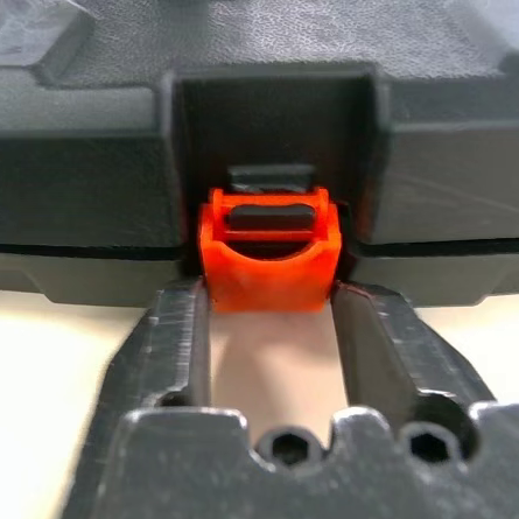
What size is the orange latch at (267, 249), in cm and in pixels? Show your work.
True size ≈ 2.6 cm
Opposite edges: (201, 249), (339, 249)
Apparent size = 339 - 201 = 138 px
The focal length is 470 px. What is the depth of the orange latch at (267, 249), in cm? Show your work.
Distance = focal length · true size / apparent size = 470 · 2.6 / 138 = 8.9 cm
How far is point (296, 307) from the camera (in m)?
0.105
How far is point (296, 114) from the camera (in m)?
0.080
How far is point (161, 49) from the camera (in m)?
0.083
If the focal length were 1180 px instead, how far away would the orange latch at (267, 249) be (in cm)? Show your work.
Distance = focal length · true size / apparent size = 1180 · 2.6 / 138 = 22.2 cm
